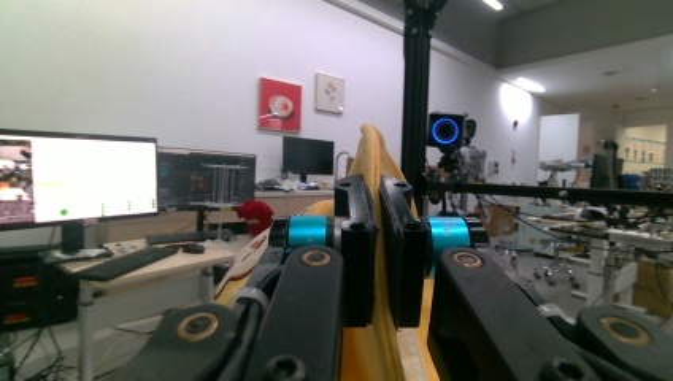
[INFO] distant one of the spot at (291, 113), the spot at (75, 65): the spot at (291, 113)
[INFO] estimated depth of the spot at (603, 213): 1.88 m
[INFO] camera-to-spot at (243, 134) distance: 3.33 m
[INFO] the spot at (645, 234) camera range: 1.55 m
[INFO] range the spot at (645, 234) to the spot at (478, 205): 2.17 m
